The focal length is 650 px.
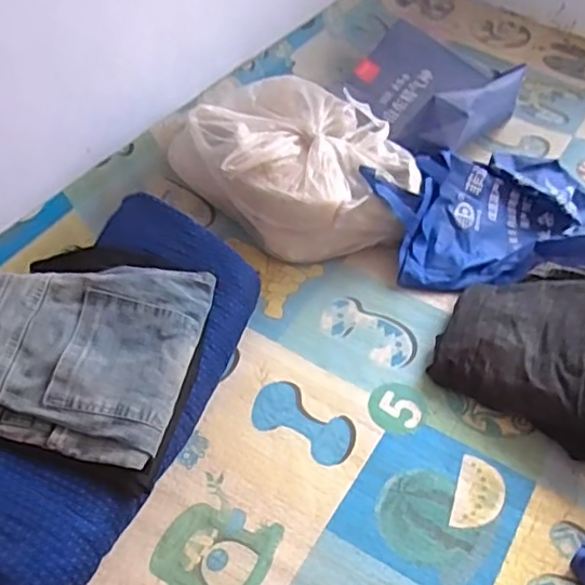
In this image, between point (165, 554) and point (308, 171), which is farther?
point (308, 171)

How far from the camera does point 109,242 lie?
0.910 m

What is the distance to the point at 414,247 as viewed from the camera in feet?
3.482

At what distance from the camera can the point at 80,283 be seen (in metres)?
0.762

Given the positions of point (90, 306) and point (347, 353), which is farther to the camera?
point (347, 353)

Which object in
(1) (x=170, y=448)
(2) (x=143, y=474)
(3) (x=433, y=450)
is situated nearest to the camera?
(2) (x=143, y=474)

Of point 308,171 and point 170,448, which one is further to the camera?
point 308,171

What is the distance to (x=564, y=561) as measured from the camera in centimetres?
72.6

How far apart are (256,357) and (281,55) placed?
74.9cm

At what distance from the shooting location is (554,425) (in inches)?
32.28

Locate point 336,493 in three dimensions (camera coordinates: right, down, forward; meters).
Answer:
(0.055, 0.248, 0.768)

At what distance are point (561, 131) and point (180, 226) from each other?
0.895 m

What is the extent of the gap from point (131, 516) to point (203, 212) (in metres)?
0.583

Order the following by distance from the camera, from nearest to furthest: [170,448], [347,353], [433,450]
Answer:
1. [170,448]
2. [433,450]
3. [347,353]

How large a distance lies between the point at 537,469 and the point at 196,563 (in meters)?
0.453

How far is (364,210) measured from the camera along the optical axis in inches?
39.62

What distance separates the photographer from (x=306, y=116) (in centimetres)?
104.9

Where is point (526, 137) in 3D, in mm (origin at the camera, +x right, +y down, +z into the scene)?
(479, -309, 1379)

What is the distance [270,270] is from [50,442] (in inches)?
18.59

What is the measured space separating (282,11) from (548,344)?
2.883ft

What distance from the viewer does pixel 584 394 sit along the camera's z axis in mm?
803

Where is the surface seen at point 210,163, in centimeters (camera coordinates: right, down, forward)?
(-12.1, -18.6, 100.1)

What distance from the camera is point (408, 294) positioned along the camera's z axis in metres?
1.028
